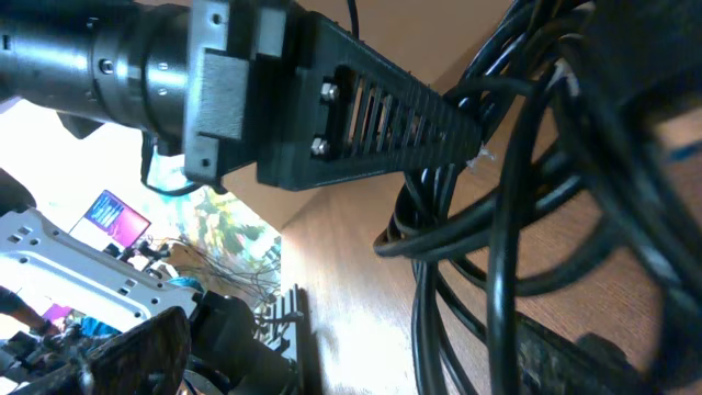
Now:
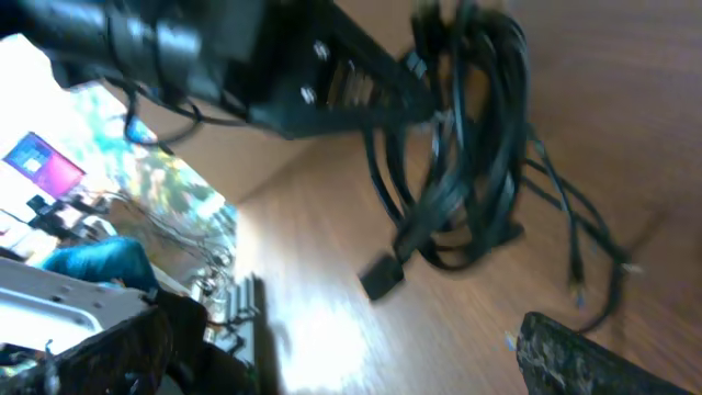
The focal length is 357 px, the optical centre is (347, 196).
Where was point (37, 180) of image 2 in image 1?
[111, 232]
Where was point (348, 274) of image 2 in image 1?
[383, 273]
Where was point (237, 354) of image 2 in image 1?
[283, 354]
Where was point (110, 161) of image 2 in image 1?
[171, 211]
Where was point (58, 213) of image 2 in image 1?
[129, 259]
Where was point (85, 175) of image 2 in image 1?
[150, 224]
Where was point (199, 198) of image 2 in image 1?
[250, 238]
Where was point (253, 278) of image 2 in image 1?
[297, 288]
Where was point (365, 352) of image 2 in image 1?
[402, 340]
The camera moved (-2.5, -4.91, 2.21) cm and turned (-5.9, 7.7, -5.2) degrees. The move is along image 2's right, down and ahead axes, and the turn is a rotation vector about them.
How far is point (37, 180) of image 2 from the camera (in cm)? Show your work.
In image 1: (111, 232)
Lens distortion: small
With the camera's turn undone = (111, 232) rotated by (5.9, -7.7, 5.2) degrees = (35, 171)
Disparity in y = 171 - 180 = -9 px, too small to triangulate
Depth by eye ≈ 192.0 cm
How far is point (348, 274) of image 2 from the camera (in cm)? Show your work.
In image 1: (383, 273)
Lens distortion: small
With the camera's turn undone = (383, 273) rotated by (5.9, -7.7, 5.2) degrees = (329, 236)
Disparity in y = 236 - 274 = -38 px
Pixels from centre = 236 - 196 = 40 px
Depth = (focal length · move down - pixels from centre · move ahead) / disparity = (357 · (-4.91) - 40 · 2.21) / (-38) = (-1752.87 - 88.4) / (-38) = -1841.27 / (-38) = 48.5 cm
